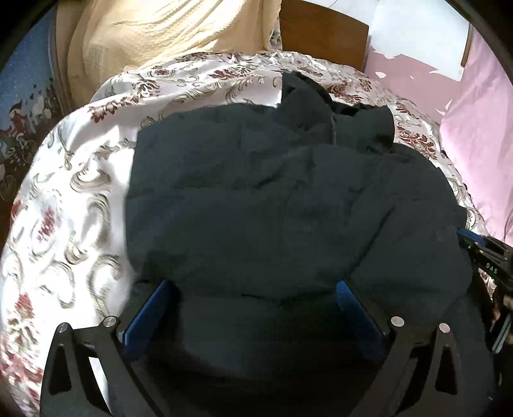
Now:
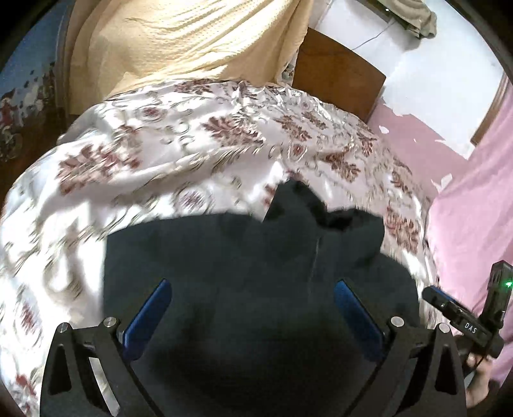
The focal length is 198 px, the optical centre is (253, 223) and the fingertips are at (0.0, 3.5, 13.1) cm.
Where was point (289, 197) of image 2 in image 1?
[296, 81]
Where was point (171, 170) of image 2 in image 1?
[190, 93]
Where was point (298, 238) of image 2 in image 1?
[313, 110]
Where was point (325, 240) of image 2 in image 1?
[338, 119]
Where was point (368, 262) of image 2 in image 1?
[388, 145]
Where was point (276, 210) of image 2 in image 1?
[287, 90]
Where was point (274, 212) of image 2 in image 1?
[286, 94]
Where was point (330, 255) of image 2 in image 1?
[346, 129]
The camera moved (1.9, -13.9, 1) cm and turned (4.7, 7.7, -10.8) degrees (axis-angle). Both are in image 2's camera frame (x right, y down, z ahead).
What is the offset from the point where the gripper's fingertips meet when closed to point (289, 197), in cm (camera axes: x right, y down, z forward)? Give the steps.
In image 1: (296, 81)
Lens distortion: too large to triangulate
Depth by eye ≈ 23.0 cm
Right of the camera = (x - centre x) × depth / focal length = (289 - 253) × 23.0 / 198 = 4.2 cm
Down from the camera = (y - centre y) × depth / focal length = (197 - 223) × 23.0 / 198 = -3.0 cm
Offset = (right, down, depth) - fingertips = (4.2, -3.0, 23.0) - (0.0, 3.5, 13.1) = (4.2, -6.5, 9.9) cm
Would the fingertips close on that exact spot? no
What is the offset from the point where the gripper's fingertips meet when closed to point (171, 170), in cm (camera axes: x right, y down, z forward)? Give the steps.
In image 1: (190, 93)
Lens distortion: too large to triangulate
Depth by eye ≈ 26.3 cm
Right of the camera ≈ -12.0 cm
Down from the camera ≈ -7.7 cm
Offset = (right, down, depth) - fingertips = (-12.0, -7.7, 26.3) - (0.0, 3.5, 13.1) = (-12.0, -11.2, 13.2) cm
Would the fingertips close on that exact spot? no
